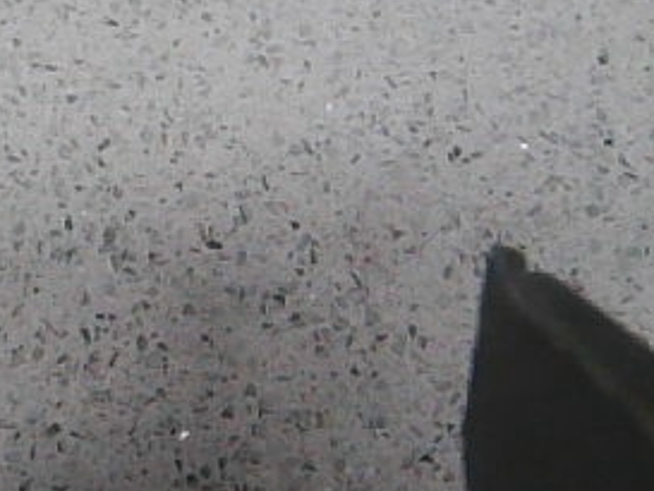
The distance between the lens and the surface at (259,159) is 25.8 cm.
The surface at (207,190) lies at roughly 25.6 cm from the camera.
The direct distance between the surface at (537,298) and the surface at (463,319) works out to 14.4 cm.
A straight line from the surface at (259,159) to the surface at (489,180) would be 5.0 cm long.
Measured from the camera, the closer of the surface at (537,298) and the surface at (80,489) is the surface at (537,298).
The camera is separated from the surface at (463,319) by 25.5 cm.
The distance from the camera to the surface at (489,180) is 26.2 cm.
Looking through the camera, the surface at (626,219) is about 26.2 cm away.
